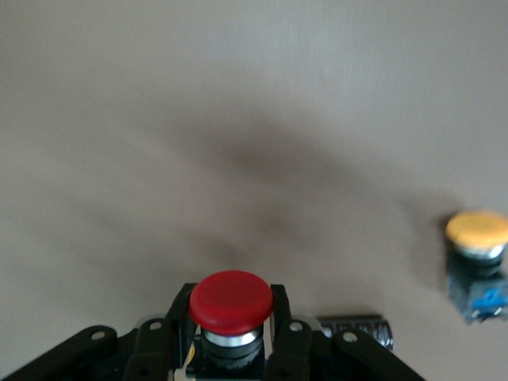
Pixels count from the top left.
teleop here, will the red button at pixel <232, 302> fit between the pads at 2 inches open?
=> Yes
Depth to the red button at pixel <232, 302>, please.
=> About 126 millimeters
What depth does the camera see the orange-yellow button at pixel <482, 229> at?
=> About 210 millimeters
